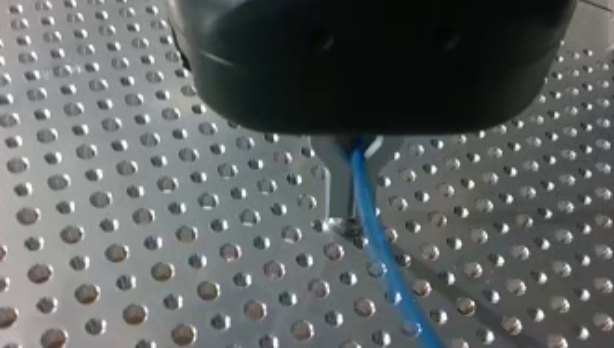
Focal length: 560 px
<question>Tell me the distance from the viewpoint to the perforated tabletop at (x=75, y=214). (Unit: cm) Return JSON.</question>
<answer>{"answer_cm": 23.6}</answer>
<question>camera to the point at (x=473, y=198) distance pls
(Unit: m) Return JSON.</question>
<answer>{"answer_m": 0.281}</answer>
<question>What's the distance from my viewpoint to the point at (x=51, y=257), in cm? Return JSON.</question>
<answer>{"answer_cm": 22.2}</answer>
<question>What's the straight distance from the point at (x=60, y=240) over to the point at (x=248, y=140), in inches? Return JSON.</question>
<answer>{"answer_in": 3.9}</answer>
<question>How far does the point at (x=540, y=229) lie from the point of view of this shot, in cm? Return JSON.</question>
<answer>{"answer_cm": 27.6}</answer>
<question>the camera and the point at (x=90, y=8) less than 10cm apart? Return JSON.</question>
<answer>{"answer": false}</answer>
